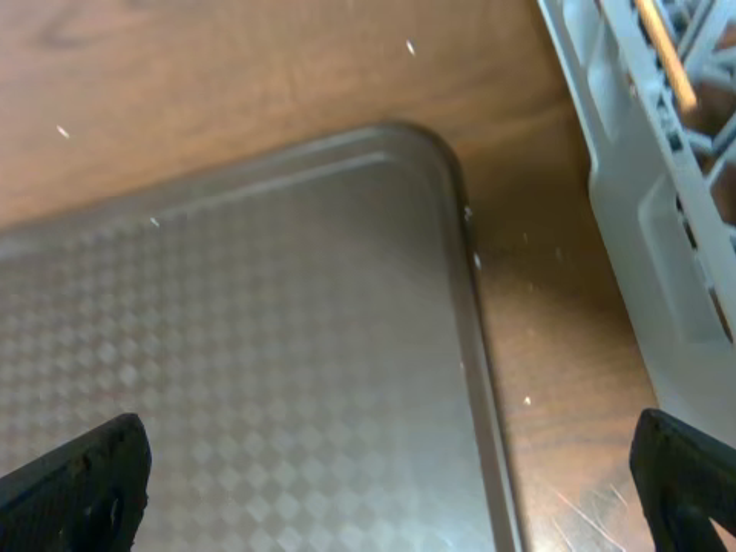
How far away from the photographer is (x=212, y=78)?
0.38 meters

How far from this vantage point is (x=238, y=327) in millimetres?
314

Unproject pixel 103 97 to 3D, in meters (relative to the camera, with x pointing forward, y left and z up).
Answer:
(0.405, 0.214, 0.145)

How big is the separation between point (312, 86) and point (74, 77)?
8.88 inches

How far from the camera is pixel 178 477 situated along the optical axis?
11.86 inches

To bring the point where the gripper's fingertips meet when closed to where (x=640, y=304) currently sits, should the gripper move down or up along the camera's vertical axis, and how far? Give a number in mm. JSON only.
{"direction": "up", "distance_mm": 21}

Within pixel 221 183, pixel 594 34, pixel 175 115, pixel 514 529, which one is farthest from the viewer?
pixel 175 115

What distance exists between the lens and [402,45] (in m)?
0.33

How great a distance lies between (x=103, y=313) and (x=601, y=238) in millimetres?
324

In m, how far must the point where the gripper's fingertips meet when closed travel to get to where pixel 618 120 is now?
0.18

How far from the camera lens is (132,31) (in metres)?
0.41

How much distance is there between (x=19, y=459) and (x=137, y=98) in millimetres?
275

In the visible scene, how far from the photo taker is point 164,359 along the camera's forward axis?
1.064ft

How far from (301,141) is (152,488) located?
23.9 centimetres

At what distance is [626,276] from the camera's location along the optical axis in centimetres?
24.5

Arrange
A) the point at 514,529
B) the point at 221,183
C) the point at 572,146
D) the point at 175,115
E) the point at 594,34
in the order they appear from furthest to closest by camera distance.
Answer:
the point at 175,115
the point at 221,183
the point at 572,146
the point at 514,529
the point at 594,34

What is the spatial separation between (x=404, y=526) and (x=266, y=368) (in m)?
0.12

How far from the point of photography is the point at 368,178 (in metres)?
0.31

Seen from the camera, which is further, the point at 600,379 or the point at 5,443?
the point at 5,443

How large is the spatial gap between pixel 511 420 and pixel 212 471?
17.6cm

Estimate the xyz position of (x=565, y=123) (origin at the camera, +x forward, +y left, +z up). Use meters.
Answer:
(0.287, -0.115, 0.089)

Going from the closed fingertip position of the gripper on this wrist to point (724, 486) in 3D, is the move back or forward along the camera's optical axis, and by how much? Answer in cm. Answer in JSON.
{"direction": "back", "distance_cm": 2.5}

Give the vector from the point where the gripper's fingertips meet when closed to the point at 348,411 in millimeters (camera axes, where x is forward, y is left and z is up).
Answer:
(186, 12, -42)

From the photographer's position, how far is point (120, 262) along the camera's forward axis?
13.98 inches

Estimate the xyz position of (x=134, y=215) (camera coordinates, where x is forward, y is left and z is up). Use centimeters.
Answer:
(35.9, 16.8, 4.4)

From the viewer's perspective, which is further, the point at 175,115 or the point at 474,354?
the point at 175,115

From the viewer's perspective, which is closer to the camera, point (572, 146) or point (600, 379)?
point (600, 379)
